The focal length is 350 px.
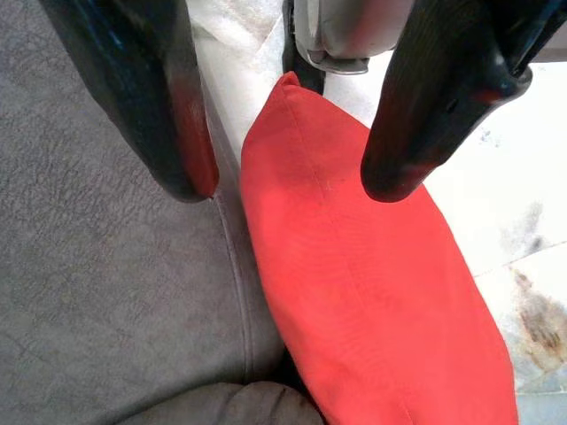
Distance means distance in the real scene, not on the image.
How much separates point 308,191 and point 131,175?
11.6cm

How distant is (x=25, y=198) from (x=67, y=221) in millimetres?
25

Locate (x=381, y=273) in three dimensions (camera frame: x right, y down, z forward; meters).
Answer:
(0.043, 0.027, 0.156)

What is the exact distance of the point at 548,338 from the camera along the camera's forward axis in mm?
747

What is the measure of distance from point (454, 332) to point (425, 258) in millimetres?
38

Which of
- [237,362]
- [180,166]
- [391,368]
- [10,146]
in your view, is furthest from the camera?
[237,362]

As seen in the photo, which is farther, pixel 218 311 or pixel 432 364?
pixel 218 311

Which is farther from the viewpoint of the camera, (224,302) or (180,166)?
(224,302)

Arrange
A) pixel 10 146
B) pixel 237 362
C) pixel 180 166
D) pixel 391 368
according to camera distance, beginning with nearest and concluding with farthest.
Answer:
pixel 180 166 < pixel 391 368 < pixel 10 146 < pixel 237 362

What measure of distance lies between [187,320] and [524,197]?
72.8 cm

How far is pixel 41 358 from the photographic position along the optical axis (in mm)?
204

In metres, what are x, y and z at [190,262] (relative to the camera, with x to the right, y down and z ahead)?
(-0.060, 0.032, 0.219)

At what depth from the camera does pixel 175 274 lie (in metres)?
0.217

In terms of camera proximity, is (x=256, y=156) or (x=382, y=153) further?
(x=256, y=156)

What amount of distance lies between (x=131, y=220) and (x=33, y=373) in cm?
10.5

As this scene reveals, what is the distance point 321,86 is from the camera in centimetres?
61.7

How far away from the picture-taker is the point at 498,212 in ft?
2.290

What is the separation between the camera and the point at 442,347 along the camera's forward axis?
161 millimetres

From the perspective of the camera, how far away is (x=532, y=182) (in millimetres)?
693

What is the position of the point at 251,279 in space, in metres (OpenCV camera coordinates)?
(-0.023, 0.044, 0.229)

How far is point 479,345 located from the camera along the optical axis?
181 mm

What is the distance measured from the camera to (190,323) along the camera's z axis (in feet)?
0.725

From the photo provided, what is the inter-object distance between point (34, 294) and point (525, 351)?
0.894 meters
